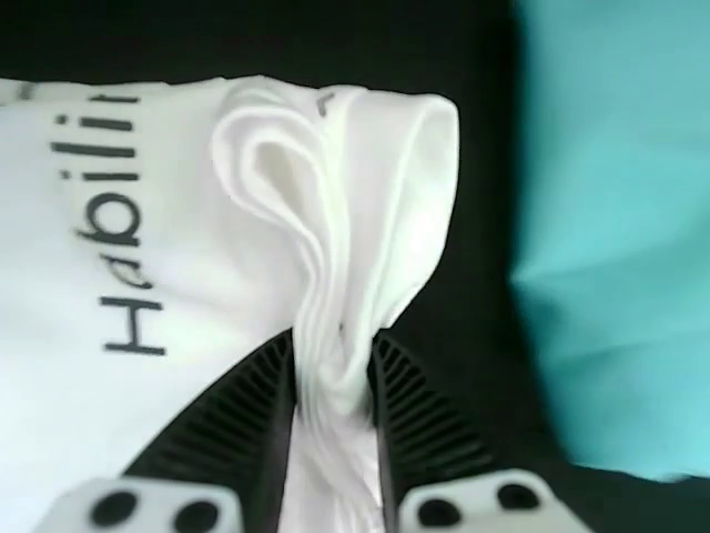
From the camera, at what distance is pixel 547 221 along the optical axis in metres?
0.145

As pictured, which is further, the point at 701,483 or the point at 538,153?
the point at 701,483

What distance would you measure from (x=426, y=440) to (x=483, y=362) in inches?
3.65

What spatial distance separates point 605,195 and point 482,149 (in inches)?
1.47

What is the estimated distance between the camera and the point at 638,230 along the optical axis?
0.139 metres

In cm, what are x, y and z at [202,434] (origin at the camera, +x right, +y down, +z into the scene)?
(-2.6, 3.2, 9.1)

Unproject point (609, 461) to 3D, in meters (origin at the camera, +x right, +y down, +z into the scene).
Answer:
(0.071, 0.056, 0.139)

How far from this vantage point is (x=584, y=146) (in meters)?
0.136

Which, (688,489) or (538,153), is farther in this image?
(688,489)

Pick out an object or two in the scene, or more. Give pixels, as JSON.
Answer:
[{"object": "white shirt", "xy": [145, 222]}]

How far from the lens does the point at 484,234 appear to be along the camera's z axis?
6.39 inches

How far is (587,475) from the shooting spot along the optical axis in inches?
7.35

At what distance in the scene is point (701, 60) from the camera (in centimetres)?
12.5

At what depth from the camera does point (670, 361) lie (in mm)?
137

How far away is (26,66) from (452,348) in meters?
0.162

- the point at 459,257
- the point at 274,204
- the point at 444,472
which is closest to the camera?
the point at 444,472

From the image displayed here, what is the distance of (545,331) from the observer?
0.501ft

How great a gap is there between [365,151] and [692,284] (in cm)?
9.7
